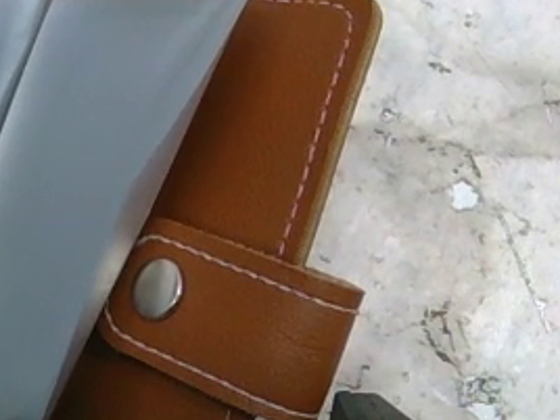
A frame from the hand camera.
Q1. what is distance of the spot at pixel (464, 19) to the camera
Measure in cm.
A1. It's 19.7 cm away.

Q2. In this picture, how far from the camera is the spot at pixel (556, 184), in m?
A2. It's roughly 0.197 m from the lens.

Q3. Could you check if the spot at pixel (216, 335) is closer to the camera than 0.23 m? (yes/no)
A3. yes

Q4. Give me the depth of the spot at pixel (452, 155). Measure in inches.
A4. The depth is 7.6 in.

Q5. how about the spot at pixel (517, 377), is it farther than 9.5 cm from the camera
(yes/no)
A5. yes

